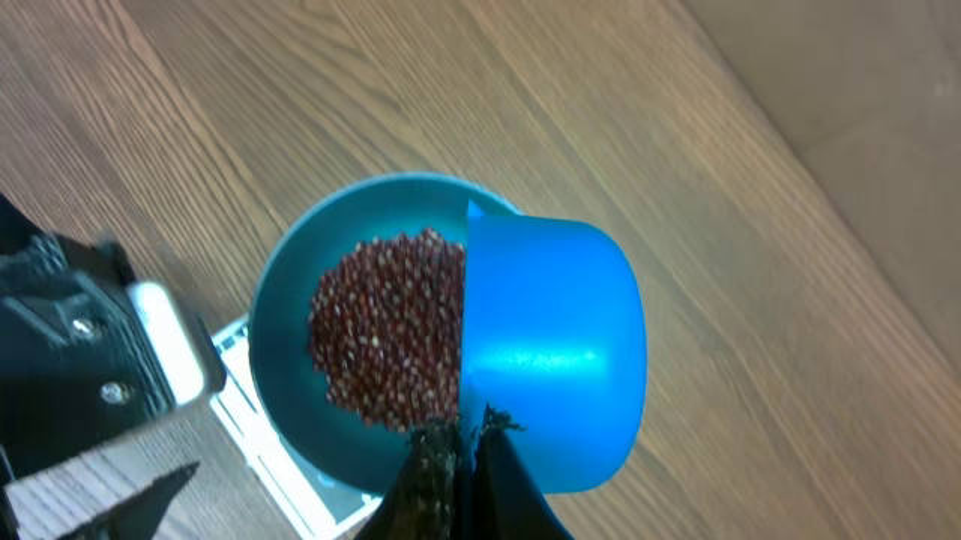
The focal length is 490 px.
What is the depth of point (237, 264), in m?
0.339
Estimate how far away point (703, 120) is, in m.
0.401
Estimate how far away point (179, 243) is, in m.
0.335
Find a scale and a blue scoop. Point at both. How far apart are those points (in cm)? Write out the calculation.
Scale: at (325, 507), depth ≈ 31.4 cm
Blue scoop: at (556, 344), depth ≈ 9.7 cm
Offset in the image plane ≈ 18.1 cm
Depth offset = 31.4 − 9.7 = 21.7 cm
Straight-line distance = √(offset in the image plane² + depth offset²) = √(18.1² + 21.7²) = 28.3 cm
